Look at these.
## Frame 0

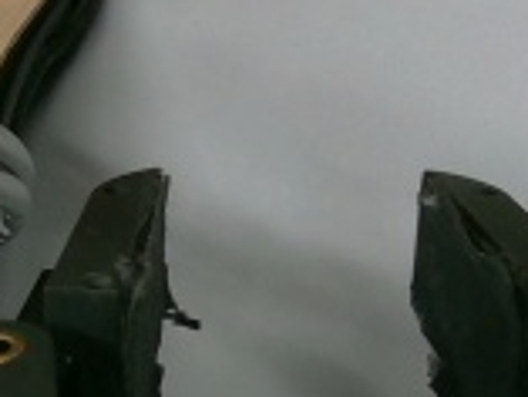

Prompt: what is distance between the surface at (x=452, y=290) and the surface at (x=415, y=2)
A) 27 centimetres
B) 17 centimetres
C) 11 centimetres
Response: C) 11 centimetres

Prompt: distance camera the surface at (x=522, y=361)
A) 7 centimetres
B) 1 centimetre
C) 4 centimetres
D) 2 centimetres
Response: A) 7 centimetres

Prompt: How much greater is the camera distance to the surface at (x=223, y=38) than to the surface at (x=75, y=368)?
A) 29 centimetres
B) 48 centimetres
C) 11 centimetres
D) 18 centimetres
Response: C) 11 centimetres

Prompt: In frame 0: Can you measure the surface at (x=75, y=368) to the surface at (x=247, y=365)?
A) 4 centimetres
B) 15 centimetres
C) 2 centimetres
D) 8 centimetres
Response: D) 8 centimetres

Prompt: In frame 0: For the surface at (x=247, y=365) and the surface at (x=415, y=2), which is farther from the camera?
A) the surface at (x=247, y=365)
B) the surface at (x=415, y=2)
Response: B) the surface at (x=415, y=2)

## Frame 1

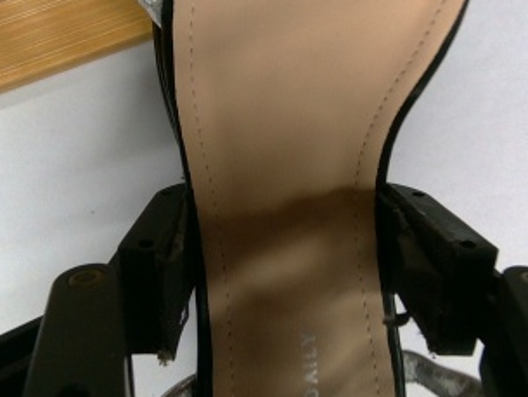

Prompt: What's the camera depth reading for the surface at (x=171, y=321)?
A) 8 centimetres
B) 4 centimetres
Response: A) 8 centimetres

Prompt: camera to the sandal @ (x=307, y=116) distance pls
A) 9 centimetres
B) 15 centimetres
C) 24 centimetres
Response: A) 9 centimetres

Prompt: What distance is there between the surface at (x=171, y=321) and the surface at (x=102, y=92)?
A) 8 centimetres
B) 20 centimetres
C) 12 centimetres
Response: A) 8 centimetres

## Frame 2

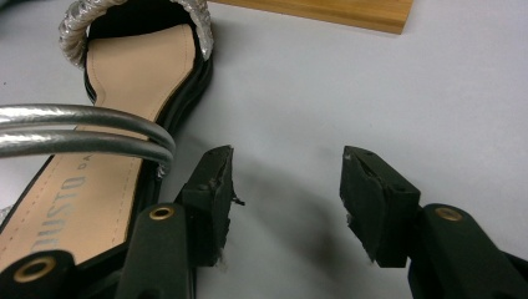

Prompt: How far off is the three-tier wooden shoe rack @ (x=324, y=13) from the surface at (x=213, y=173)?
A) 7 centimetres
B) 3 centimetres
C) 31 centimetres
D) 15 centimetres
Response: D) 15 centimetres

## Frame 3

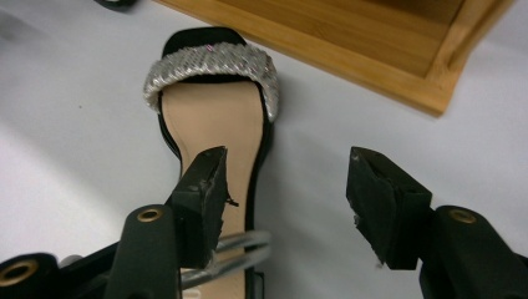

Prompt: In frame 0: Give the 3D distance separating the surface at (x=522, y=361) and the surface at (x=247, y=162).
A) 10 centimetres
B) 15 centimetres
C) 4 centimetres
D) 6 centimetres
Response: A) 10 centimetres

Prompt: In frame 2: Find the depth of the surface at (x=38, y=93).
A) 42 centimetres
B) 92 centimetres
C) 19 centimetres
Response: C) 19 centimetres

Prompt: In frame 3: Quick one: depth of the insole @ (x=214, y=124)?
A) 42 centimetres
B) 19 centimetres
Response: B) 19 centimetres

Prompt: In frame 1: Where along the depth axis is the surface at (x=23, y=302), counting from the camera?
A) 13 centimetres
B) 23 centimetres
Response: A) 13 centimetres

